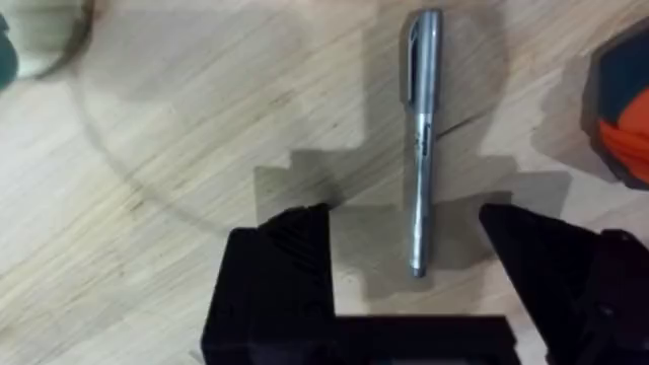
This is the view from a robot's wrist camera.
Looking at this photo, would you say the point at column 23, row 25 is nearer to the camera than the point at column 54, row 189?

Yes.

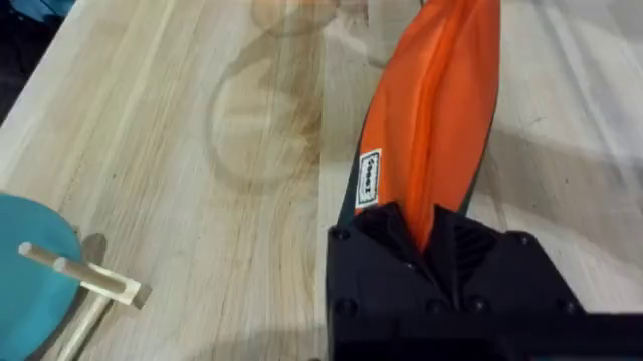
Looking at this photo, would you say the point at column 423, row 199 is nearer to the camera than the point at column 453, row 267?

No.

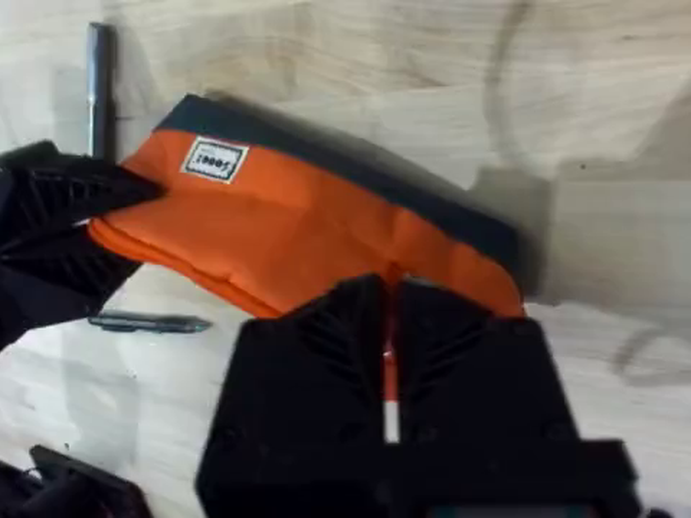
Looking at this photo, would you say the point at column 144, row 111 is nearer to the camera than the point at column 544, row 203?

No.

